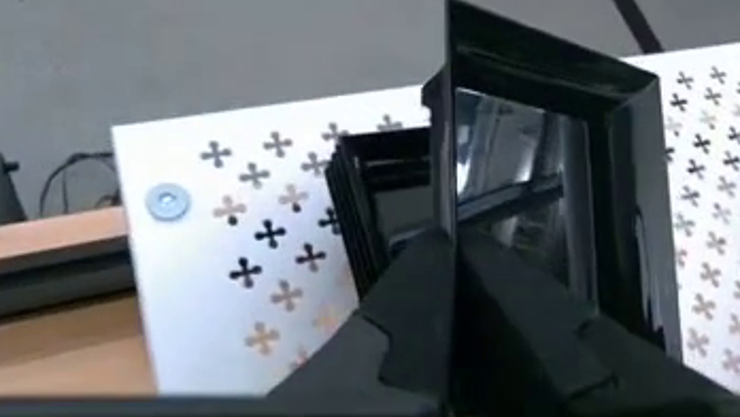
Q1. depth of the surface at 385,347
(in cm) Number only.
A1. 6.9

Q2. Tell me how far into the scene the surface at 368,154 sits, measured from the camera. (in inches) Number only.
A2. 6.1

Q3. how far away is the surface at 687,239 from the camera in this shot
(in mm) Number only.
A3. 198

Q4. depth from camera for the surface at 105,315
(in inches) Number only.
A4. 11.0

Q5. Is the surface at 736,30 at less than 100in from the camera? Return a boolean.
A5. true

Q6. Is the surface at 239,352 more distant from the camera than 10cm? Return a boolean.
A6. true

